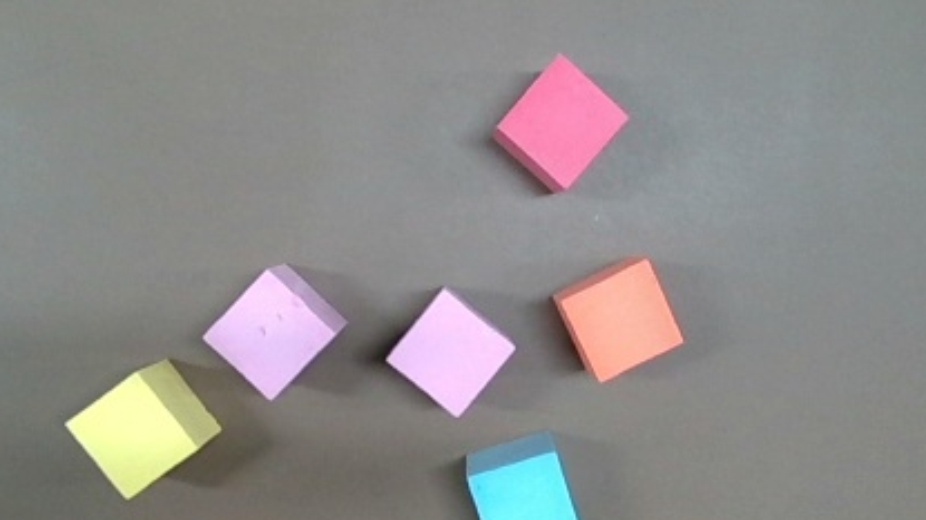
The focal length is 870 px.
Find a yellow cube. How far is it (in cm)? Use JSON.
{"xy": [148, 425], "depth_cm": 55.1}
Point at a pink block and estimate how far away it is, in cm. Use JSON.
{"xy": [563, 119], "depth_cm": 53.7}
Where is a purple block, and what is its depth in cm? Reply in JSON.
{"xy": [282, 324], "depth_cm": 54.6}
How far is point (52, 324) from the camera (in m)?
0.600
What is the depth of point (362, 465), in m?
0.620
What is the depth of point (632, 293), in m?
0.551
